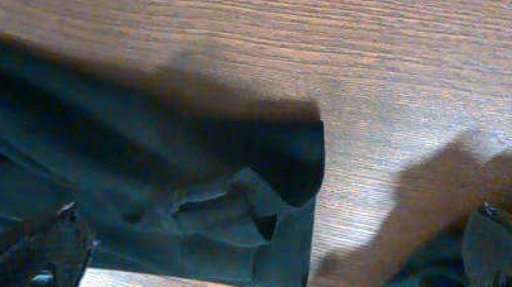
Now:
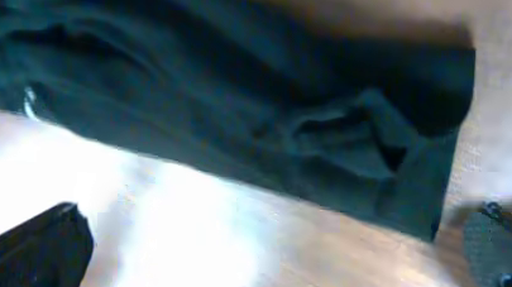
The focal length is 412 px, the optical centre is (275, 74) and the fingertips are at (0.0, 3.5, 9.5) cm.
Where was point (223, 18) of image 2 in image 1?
[93, 102]
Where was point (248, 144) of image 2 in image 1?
[122, 231]
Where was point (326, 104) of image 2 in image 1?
[205, 185]
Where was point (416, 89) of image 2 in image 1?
[279, 159]
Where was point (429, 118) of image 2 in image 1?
[291, 183]
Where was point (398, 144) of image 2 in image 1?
[269, 214]
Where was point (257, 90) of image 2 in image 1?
[132, 173]
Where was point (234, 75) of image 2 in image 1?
[108, 159]
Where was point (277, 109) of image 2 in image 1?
[155, 193]
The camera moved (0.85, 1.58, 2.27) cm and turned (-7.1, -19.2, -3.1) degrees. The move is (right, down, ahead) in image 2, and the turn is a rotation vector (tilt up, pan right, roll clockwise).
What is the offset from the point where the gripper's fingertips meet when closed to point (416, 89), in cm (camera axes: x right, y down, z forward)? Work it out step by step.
In image 1: (279, 159)
Lens distortion: small
Without the rotation = (279, 159) rotated by (7.1, 19.2, 3.1) degrees = (418, 114)
Parallax in y = 114 − 89 = 25 px
Pixels from centre = 114 − 74 = 40 px
Depth = (focal length × move down − pixels from centre × move ahead) / parallax = (412 × 1.58 − 40 × 2.27) / 25 = (650.96 − 90.8) / 25 = 560.16 / 25 = 22.4 cm
Right of the camera = (x − centre x) × depth / focal length = (416 − 275) × 22.4 / 412 = 7.7 cm
Down from the camera = (y − centre y) × depth / focal length = (89 − 74) × 22.4 / 412 = 0.8 cm
From the fingertips = (right, down, depth) − fingertips = (7.7, 0.8, 22.4) − (0.0, 3.5, 9.5) = (7.7, -2.7, 12.9) cm
Would closing now pinch that exact spot? no
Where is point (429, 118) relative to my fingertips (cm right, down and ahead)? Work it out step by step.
In image 1: (291, 183)
Lens distortion: small
Without the rotation = (291, 183) rotated by (7.1, 19.2, 3.1) degrees = (429, 140)
Parallax in y = 140 − 118 = 22 px
Pixels from centre = 140 − 74 = 66 px
Depth = (focal length × move down − pixels from centre × move ahead) / parallax = (412 × 1.58 − 66 × 2.27) / 22 = (650.96 − 149.82) / 22 = 501.14 / 22 = 22.8 cm
Right of the camera = (x − centre x) × depth / focal length = (429 − 275) × 22.8 / 412 = 8.5 cm
Down from the camera = (y − centre y) × depth / focal length = (118 − 74) × 22.8 / 412 = 2.4 cm
From the fingertips = (right, down, depth) − fingertips = (8.5, 2.4, 22.8) − (0.0, 3.5, 9.5) = (8.5, -1.1, 13.3) cm
Would closing now pinch that exact spot? no
